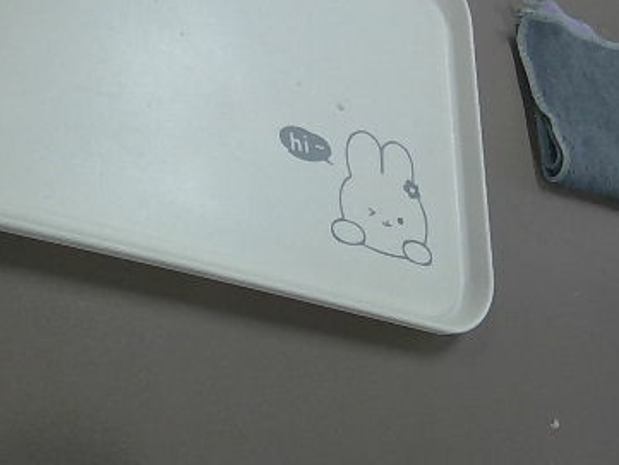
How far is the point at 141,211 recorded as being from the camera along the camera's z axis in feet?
1.00

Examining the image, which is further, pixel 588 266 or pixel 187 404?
pixel 588 266

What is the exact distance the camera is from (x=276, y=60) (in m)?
0.38

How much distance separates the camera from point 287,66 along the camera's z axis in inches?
14.85

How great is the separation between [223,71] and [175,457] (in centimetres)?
16.8

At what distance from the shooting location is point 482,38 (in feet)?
1.58

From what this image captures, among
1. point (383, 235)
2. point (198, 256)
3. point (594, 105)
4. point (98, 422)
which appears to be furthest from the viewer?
point (594, 105)

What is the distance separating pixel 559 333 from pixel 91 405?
26.1 cm

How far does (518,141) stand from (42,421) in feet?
1.04

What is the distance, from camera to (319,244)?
13.81 inches

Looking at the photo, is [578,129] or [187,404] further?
[578,129]

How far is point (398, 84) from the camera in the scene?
41.9cm

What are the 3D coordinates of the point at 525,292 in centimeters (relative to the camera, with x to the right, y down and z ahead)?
(11.4, 3.2, 42.3)

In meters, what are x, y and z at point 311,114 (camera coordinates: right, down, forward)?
(0.001, -0.055, 0.376)

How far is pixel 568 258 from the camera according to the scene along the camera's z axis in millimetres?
454

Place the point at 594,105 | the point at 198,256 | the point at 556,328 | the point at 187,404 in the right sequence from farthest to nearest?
1. the point at 594,105
2. the point at 556,328
3. the point at 198,256
4. the point at 187,404

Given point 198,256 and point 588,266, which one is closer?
point 198,256

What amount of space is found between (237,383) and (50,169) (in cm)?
10.6

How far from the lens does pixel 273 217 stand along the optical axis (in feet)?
1.12

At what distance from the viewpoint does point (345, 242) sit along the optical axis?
0.36m

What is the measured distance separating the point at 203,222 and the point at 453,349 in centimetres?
13.9

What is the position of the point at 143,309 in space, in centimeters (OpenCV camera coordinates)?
(-6.2, 2.9, 29.3)

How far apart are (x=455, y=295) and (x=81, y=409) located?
0.635 feet
